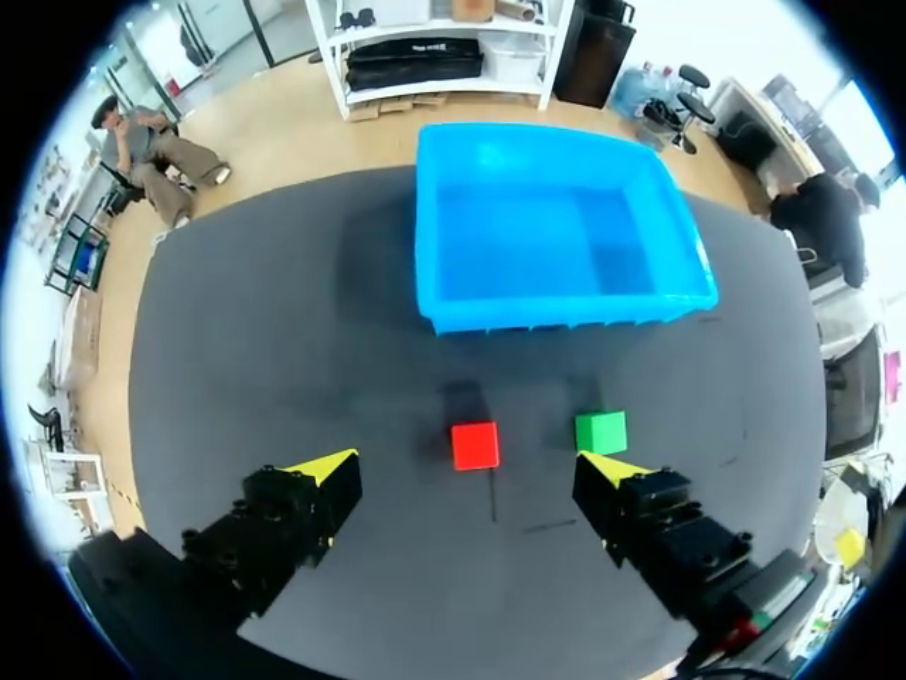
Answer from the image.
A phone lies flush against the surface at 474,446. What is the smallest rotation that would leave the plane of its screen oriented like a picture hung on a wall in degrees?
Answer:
89
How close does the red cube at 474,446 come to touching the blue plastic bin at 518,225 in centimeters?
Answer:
6.0
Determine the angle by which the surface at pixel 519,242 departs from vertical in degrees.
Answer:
88
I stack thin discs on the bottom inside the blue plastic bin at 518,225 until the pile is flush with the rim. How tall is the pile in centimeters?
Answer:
6.9
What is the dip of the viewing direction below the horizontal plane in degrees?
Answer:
76
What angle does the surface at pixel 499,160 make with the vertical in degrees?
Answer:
3
